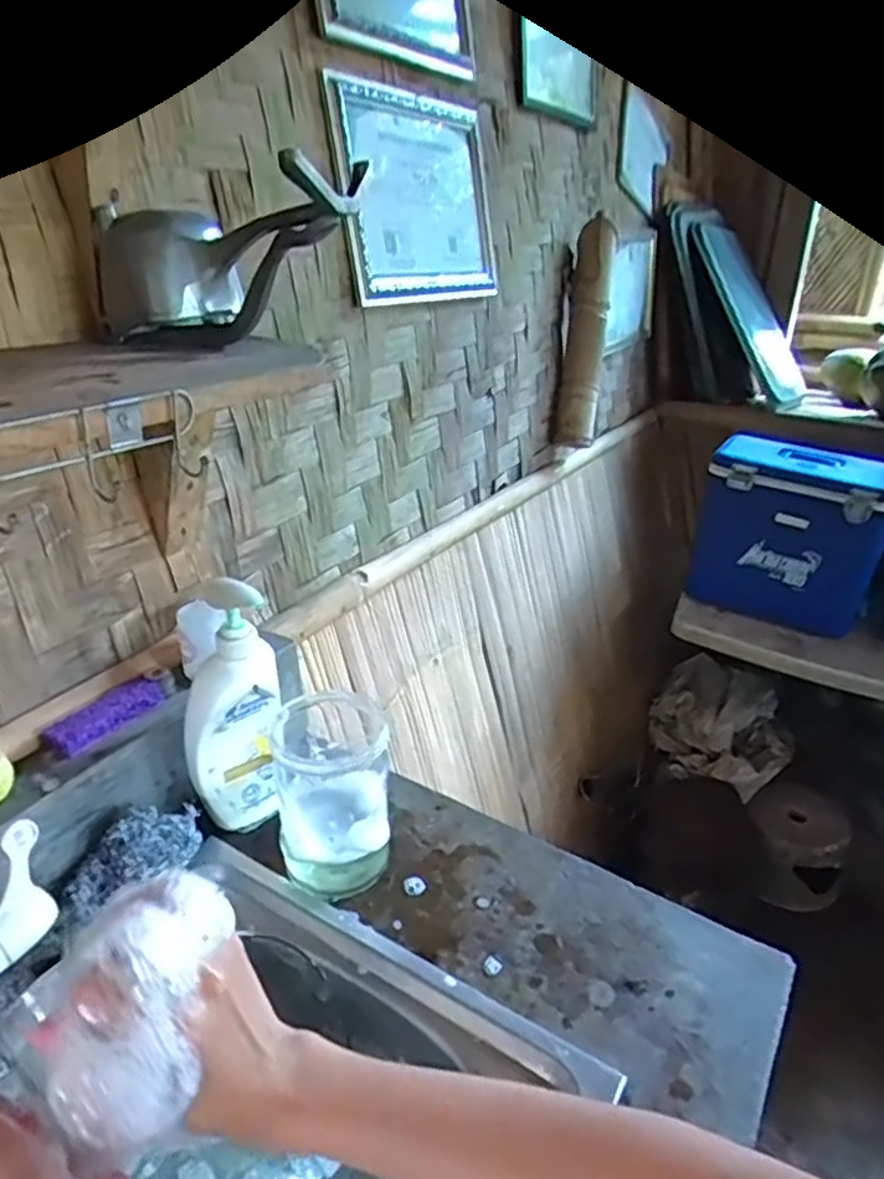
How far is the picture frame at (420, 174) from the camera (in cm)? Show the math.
Endpoints: (371, 80), (399, 306)
True span ≈ 32.0 cm
Span in pixels = √((399 - 371)² + (306 - 80)²) = 228 px
Focal length ≈ 730 px
Depth = focal length · true span / span in pixels = 730 · 32.0 / 228 = 102.5 cm
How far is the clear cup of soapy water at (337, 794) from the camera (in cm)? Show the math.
Endpoints: (329, 691), (332, 900)
True span ≈ 18.4 cm
Span in pixels = √((332 - 329)² + (900 - 691)²) = 209 px
Depth = focal length · true span / span in pixels = 730 · 18.4 / 209 = 64.3 cm
